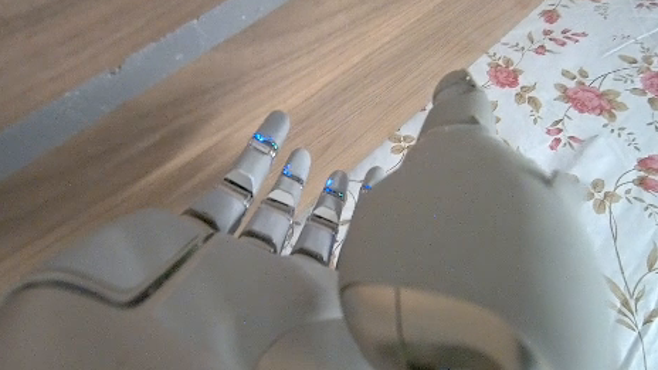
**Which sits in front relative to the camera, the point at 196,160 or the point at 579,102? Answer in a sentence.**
For the point at 196,160 versus the point at 579,102, closer to the camera is the point at 196,160.

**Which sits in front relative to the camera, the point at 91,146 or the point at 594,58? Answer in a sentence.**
For the point at 91,146 versus the point at 594,58, closer to the camera is the point at 91,146.

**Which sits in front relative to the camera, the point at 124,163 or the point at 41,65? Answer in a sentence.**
For the point at 124,163 versus the point at 41,65, closer to the camera is the point at 41,65.

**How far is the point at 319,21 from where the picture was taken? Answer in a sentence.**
Looking through the camera, the point at 319,21 is about 233 mm away.

